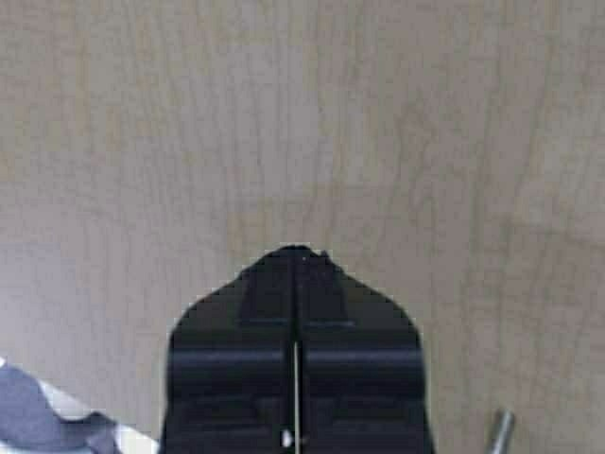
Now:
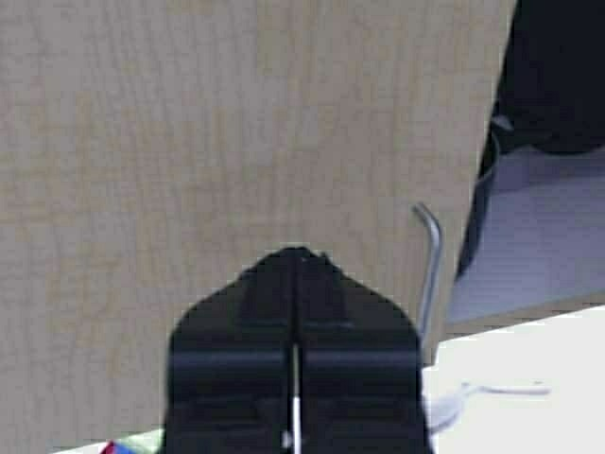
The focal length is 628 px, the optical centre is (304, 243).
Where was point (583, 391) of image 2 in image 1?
out of view
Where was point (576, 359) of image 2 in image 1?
out of view
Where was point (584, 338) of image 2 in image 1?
out of view
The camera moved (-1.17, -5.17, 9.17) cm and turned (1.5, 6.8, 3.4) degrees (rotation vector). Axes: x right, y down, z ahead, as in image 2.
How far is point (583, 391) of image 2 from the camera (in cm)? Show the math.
Match in image 1: out of view, so can't triangulate
Depth by eye: about 78.0 cm
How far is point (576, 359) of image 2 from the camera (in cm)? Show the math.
Match in image 1: out of view, so can't triangulate
Depth by eye: about 80.9 cm
